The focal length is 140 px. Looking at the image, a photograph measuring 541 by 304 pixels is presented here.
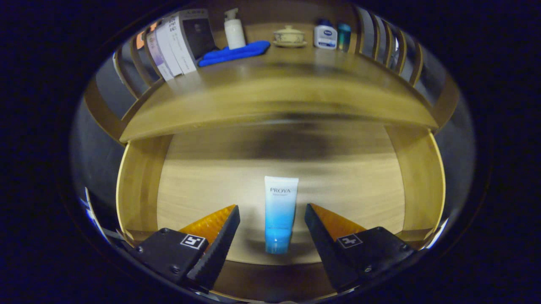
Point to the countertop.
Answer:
[270, 84]

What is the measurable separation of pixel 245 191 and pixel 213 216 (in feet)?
0.26

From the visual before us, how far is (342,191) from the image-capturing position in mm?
170

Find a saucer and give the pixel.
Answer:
[289,36]

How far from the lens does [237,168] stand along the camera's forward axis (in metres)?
0.20

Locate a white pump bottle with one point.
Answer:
(233, 29)

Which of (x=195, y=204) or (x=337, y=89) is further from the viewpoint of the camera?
(x=195, y=204)

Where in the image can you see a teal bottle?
(343, 37)

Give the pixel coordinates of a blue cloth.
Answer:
(234, 53)

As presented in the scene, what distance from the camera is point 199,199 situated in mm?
176

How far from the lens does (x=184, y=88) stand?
0.15 m

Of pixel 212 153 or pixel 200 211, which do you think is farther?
pixel 212 153

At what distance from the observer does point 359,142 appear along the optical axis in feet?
0.71

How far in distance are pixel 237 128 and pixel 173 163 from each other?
152mm

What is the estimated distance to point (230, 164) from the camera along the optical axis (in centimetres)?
20.7

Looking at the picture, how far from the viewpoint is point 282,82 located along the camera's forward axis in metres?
0.12

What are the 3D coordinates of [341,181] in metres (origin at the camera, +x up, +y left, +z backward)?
(-0.047, -0.098, -0.178)

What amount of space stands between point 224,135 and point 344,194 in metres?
0.23

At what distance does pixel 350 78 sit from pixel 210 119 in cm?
17.7

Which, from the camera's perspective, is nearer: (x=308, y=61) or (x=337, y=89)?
(x=337, y=89)

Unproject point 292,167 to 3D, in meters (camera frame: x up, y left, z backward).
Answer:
(-0.022, -0.027, -0.196)

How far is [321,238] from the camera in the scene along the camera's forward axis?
80mm

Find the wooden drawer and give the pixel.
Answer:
(139, 186)
